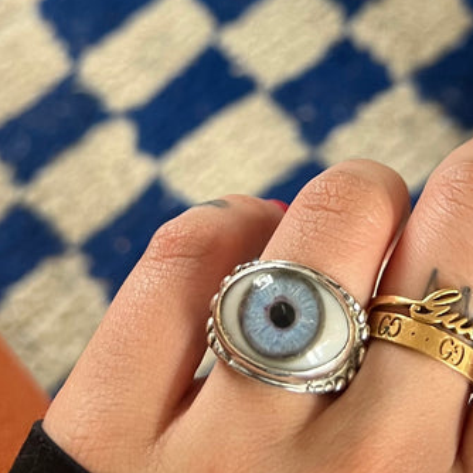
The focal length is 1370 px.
From this vantage point, how far off is the surface at (262, 218) in cm? Digits only. 23.4
Estimate the camera's range to the gold band ring at (439, 316). Use cm. Digits only. 21.1
what is distance between the silver eyeball ring at (288, 326) and the gold band ring at (439, 316)
Use cm. Digits only. 2.4
